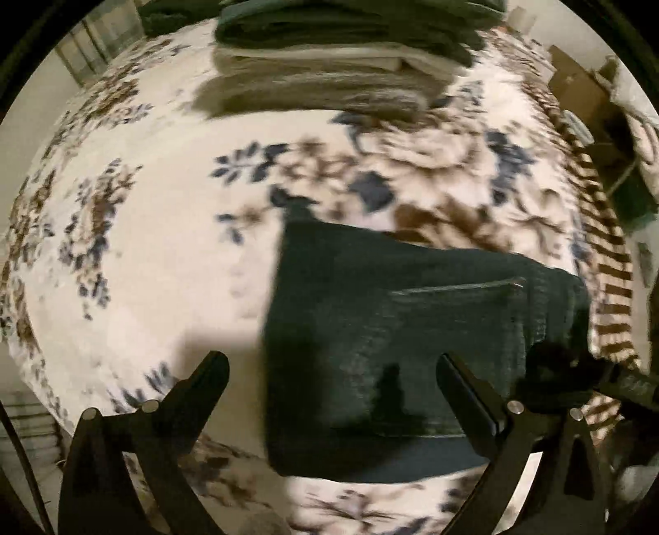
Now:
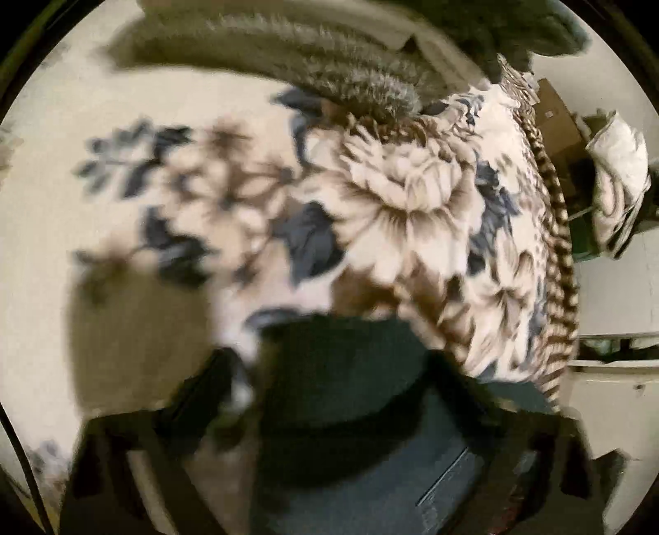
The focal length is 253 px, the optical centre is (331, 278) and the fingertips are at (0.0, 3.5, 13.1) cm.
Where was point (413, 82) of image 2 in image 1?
[416, 88]
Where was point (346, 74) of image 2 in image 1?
[370, 95]
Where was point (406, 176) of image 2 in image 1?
[429, 149]
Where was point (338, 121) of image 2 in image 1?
[376, 126]
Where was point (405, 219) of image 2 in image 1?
[434, 173]
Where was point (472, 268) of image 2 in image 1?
[497, 200]
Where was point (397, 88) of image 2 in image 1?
[406, 95]
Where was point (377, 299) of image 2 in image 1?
[424, 220]
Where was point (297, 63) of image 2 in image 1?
[337, 95]
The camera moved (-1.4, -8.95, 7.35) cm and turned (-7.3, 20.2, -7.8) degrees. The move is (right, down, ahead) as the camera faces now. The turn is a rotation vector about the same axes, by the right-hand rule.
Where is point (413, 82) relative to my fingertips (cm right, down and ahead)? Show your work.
In image 1: (416, 88)
Lens distortion: too large to triangulate
Depth by eye: about 15.3 cm
Right of the camera: about 6.7 cm
Down from the camera: about -16.1 cm
Offset = (right, down, depth) - fingertips = (6.7, -16.1, 15.3) - (0.0, 3.5, 13.1) = (6.7, -19.6, 2.2) cm
Between the fingers? no
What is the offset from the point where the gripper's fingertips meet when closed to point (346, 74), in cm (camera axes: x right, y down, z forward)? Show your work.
In image 1: (370, 95)
Lens distortion: too large to triangulate
Depth by eye: about 14.5 cm
Right of the camera: about 1.1 cm
Down from the camera: about -15.5 cm
Offset = (right, down, depth) - fingertips = (1.1, -15.5, 14.5) - (0.0, 3.5, 13.1) = (1.1, -19.0, 1.4) cm
Between the fingers? no
